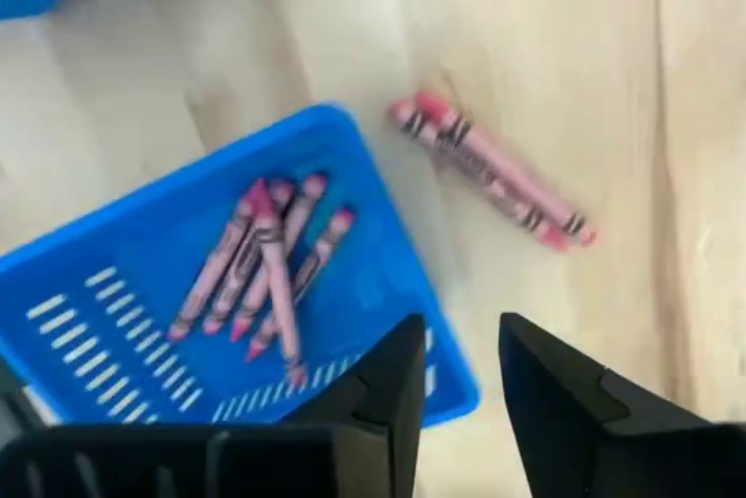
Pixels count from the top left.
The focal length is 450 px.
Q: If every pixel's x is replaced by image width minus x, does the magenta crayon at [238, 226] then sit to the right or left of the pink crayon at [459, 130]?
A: right
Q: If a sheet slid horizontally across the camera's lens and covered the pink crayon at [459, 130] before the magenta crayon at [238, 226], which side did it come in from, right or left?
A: right
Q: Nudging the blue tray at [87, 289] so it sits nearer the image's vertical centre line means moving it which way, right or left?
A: right
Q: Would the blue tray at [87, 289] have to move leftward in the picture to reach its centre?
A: no
